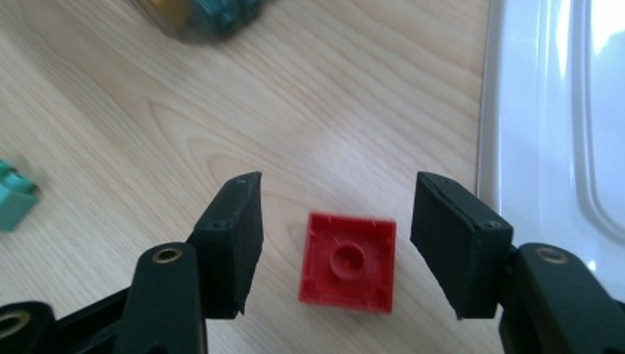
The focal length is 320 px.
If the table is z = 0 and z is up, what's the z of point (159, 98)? About 0 cm
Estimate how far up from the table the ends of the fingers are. About 3 cm
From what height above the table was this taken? About 14 cm
